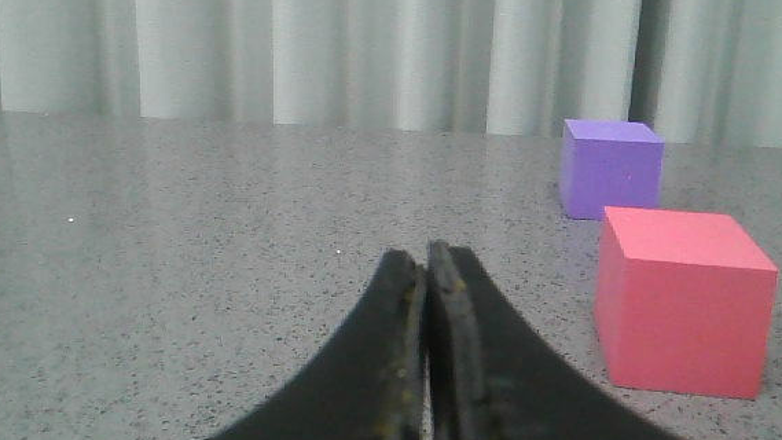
Would a robot that picked up the pinkish-red cube at 687,286 and carried it to the purple cube at 610,160 need to move it farther from the camera or closer to the camera? Farther.
Does the purple cube at 610,160 have to shift right or left so it's in the horizontal middle of the photo? Left.
Starting from the pinkish-red cube at 687,286, which way in the image do you go to reach the purple cube at 610,160: up or down? Up.
